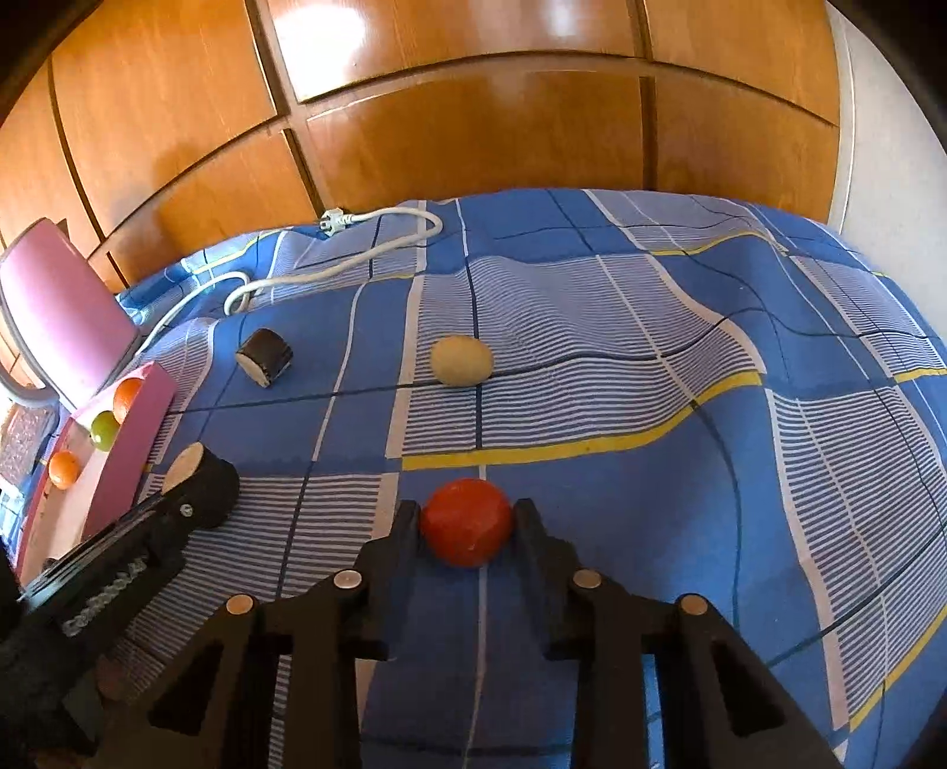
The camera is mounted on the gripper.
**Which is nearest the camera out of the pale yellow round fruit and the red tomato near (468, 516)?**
red tomato

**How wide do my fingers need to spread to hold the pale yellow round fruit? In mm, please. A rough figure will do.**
29

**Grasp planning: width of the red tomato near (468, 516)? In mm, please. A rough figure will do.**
27

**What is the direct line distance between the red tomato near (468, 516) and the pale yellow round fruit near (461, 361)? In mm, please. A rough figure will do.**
78

